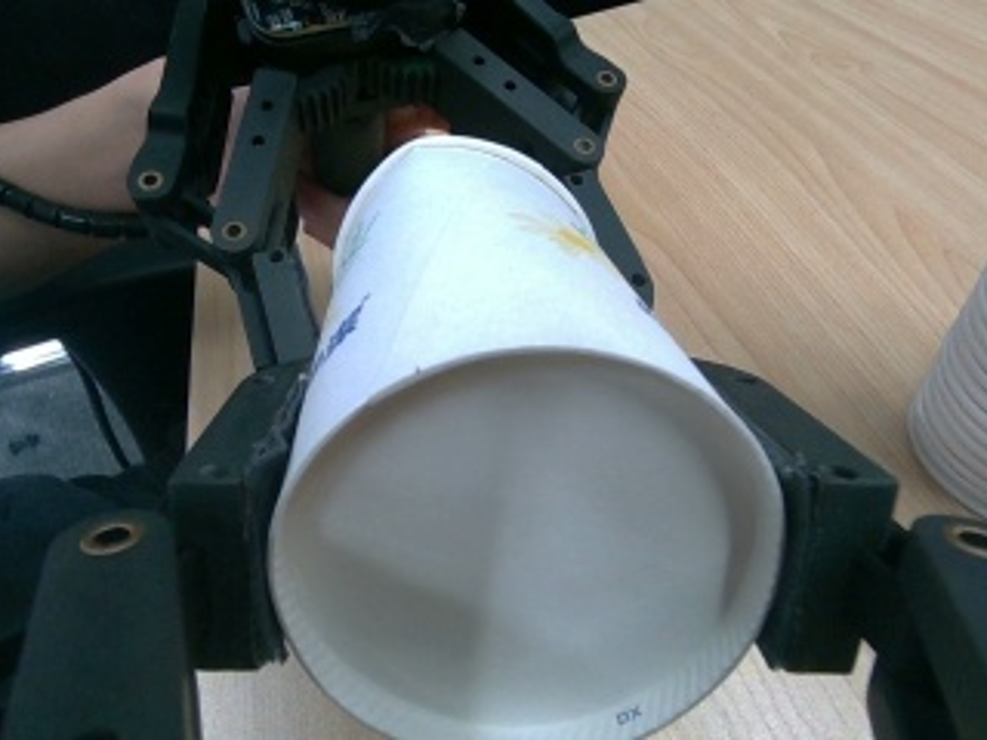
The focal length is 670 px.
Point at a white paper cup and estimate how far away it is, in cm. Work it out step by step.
Pixel: (525, 531)
Opposite edges: (303, 407), (780, 518)
Span in pixels = sqrt((780 - 303)^2 + (518 - 407)^2) = 490 px
Real span: about 5.3 cm
Depth = focal length * real span / span in pixels = 670 * 5.3 / 490 = 7.2 cm
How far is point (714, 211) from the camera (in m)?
0.33
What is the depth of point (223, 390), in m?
0.30
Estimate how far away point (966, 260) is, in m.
0.28
